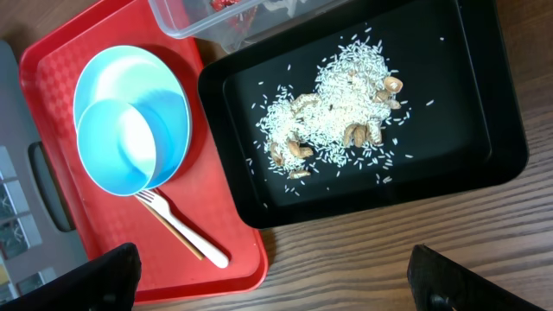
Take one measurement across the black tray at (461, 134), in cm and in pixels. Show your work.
Physical size ~ 27.4 cm
Edge pixels: (213, 132), (510, 76)
Size in pixels = sqrt((510 - 213)**2 + (132 - 76)**2) = 302 px
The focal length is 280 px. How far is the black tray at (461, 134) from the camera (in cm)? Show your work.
Distance = focal length * physical size / size in pixels = 280 * 27.4 / 302 = 25.4 cm
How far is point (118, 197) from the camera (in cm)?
41.2
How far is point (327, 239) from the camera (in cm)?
33.0
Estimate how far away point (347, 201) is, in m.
0.304
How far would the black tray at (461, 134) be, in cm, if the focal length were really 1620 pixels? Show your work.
Distance = focal length * physical size / size in pixels = 1620 * 27.4 / 302 = 147.0 cm
